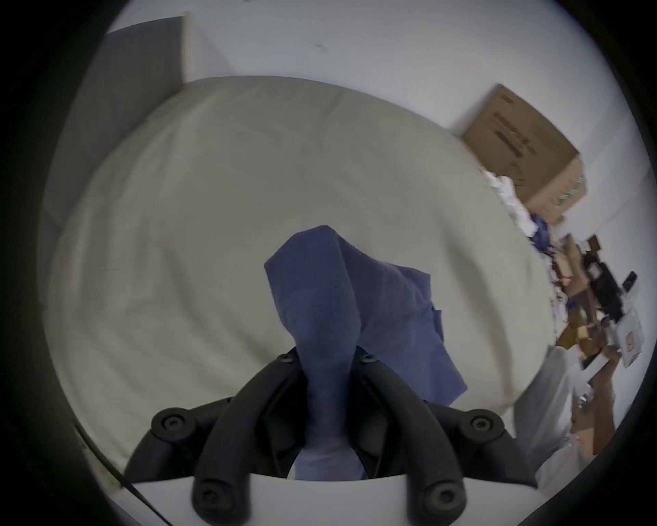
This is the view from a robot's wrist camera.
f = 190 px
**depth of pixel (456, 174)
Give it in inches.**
19.1 inches.

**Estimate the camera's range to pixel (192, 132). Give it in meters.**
0.286 meters.

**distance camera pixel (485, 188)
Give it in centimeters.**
54.2 centimeters.

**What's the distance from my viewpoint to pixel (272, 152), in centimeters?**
30.3 centimeters.

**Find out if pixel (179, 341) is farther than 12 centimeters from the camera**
Yes.

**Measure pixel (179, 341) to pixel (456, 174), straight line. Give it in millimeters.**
746 millimeters.

